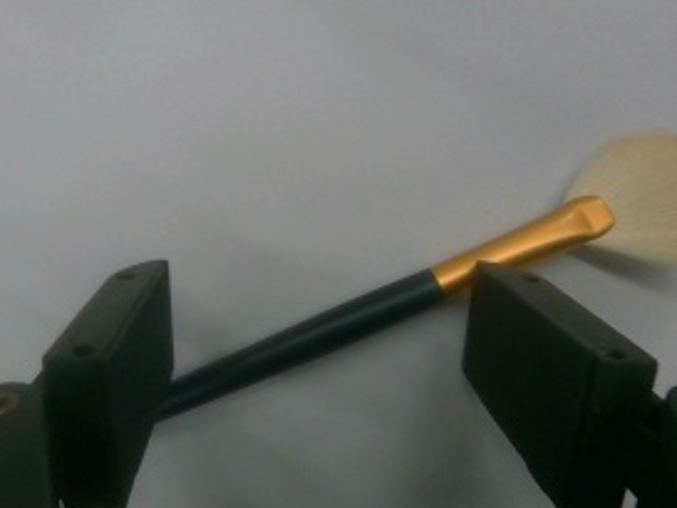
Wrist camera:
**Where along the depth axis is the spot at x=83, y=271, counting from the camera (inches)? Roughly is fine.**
~4 inches

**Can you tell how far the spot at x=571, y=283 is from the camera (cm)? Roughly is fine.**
~11 centimetres

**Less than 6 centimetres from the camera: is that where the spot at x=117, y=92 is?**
no

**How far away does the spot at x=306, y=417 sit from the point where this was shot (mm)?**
~109 millimetres

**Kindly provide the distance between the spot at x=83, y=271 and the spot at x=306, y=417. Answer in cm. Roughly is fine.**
~6 centimetres

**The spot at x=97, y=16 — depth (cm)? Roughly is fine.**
~12 centimetres

